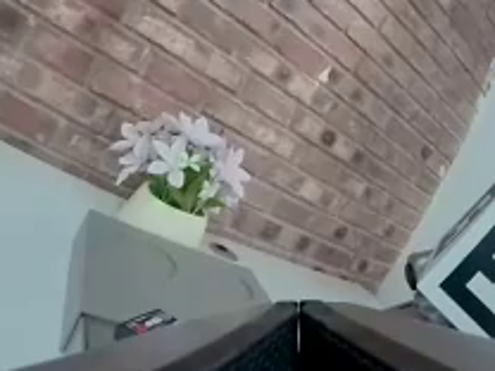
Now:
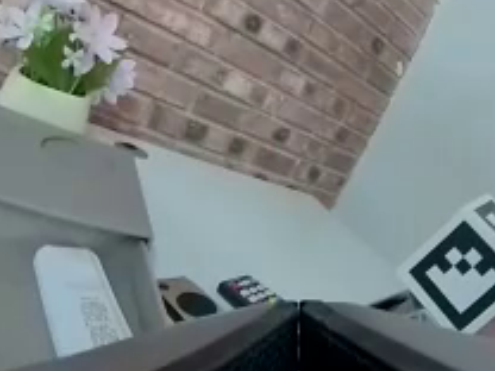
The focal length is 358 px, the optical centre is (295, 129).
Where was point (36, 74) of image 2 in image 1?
[168, 197]
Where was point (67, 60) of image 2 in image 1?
[204, 191]
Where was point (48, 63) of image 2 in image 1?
[186, 192]
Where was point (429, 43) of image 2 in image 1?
[468, 149]
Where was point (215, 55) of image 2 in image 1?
[295, 166]
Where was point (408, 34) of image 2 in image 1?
[451, 141]
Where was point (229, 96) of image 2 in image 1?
[302, 200]
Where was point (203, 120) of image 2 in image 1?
[279, 221]
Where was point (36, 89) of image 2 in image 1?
[166, 210]
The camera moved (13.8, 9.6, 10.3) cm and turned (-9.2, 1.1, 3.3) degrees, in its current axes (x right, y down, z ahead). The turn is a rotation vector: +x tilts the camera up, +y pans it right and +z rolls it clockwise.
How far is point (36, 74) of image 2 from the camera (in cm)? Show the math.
Match in image 1: (168, 197)
Lens distortion: too large to triangulate
Depth by eye ≈ 38.3 cm
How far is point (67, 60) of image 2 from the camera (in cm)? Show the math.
Match in image 1: (204, 191)
Lens distortion: too large to triangulate
Depth by eye ≈ 37.8 cm
